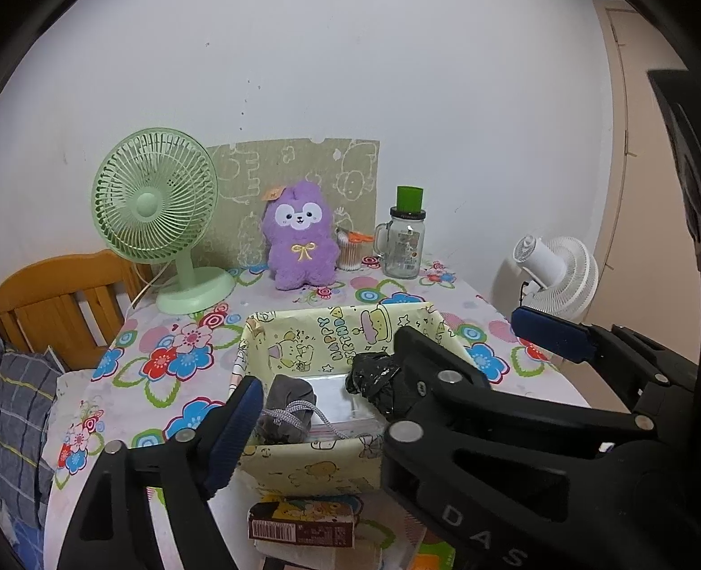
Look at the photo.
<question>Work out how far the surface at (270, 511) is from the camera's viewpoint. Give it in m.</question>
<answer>0.138 metres</answer>
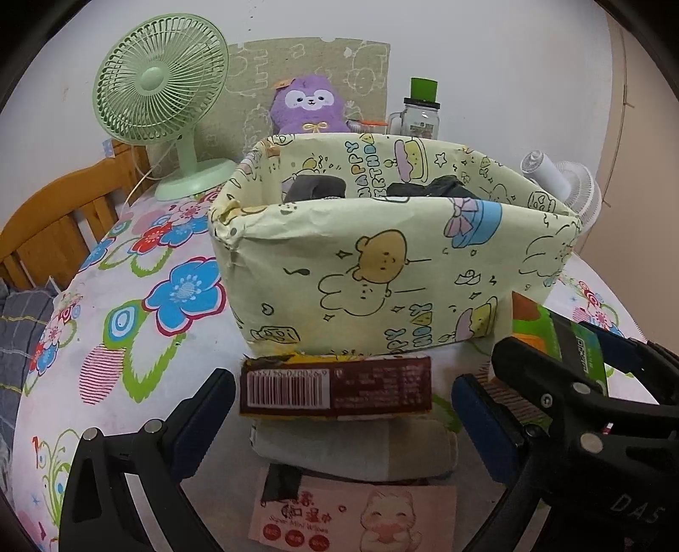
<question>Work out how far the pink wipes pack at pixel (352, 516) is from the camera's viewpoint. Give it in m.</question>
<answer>0.082 metres</answer>
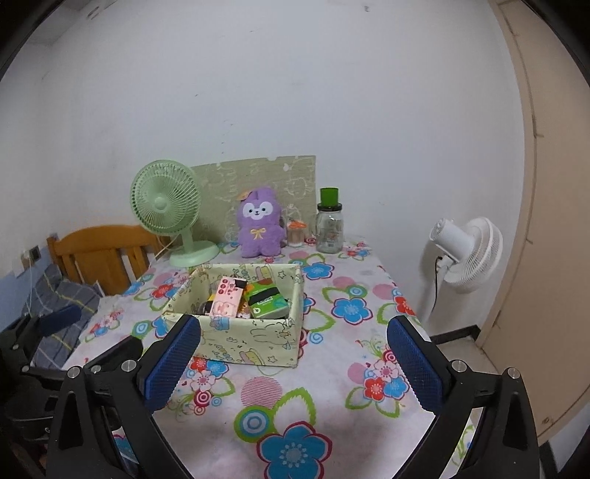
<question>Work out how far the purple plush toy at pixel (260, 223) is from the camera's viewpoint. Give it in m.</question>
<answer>0.649 metres</answer>
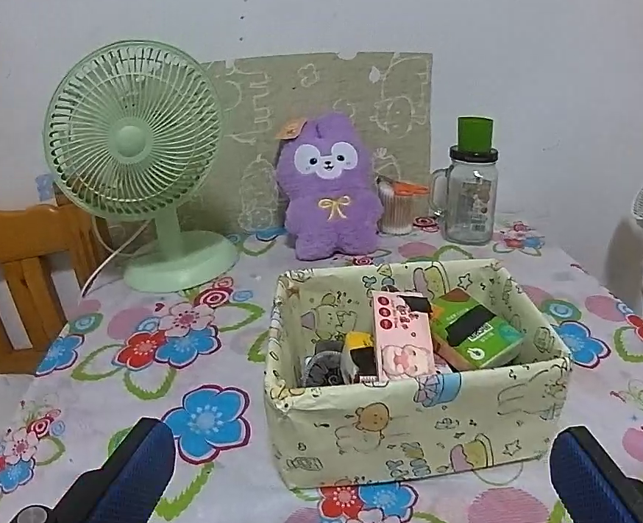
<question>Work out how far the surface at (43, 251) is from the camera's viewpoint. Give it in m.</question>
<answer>0.683 metres</answer>
